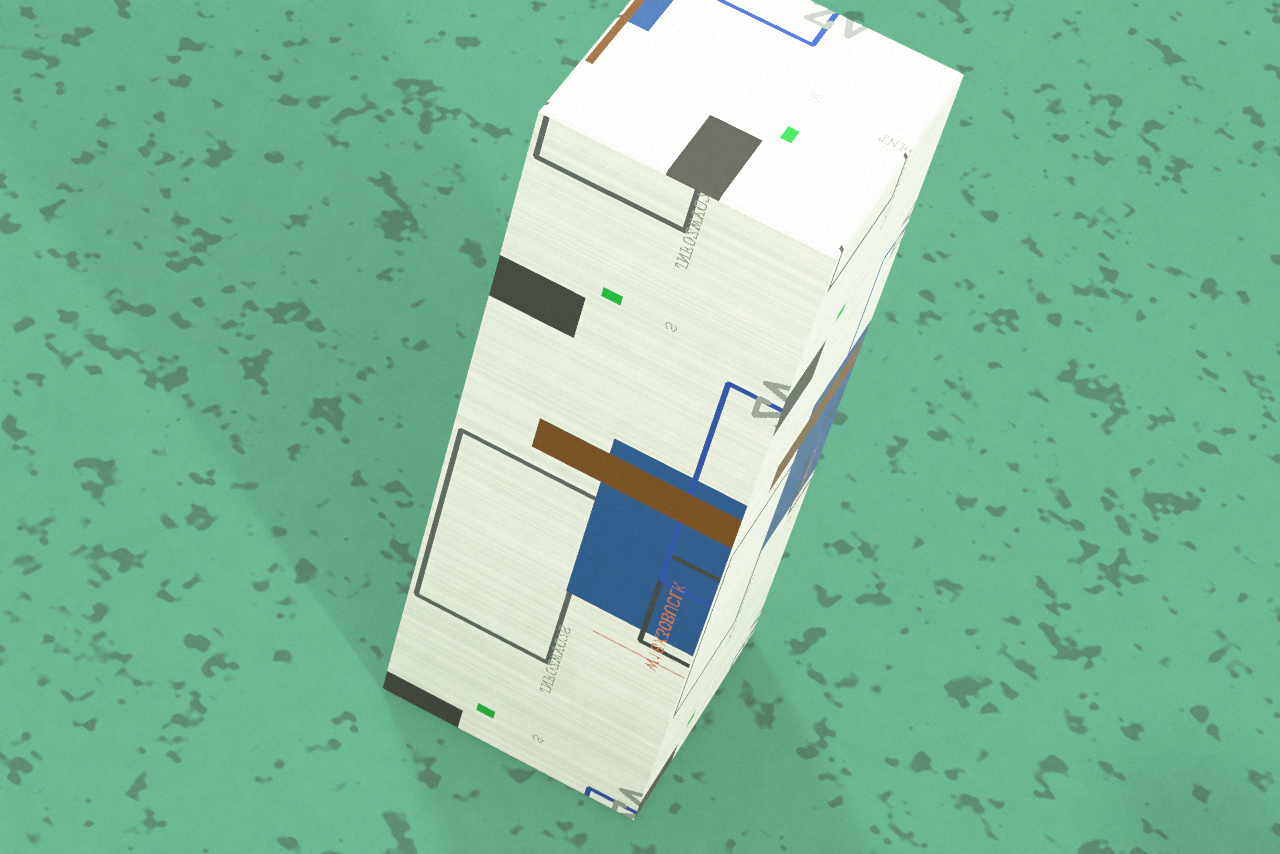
deeper object, the point at (x=1122, y=565) vs the box @ (x=659, y=375): The point at (x=1122, y=565).
the point at (x=642, y=525) depth estimate: 32.0 inches.
sensor-to-point at (x=511, y=190) distance: 39.9 inches.
Distance (the box @ (x=659, y=375), the point at (x=809, y=13)): 3.3 inches.
the point at (x=809, y=13) depth (from camera): 31.2 inches.
the point at (x=447, y=716) distance to camera: 34.6 inches.
range to the point at (x=567, y=714): 33.9 inches.
the point at (x=630, y=352) camera range: 30.8 inches.
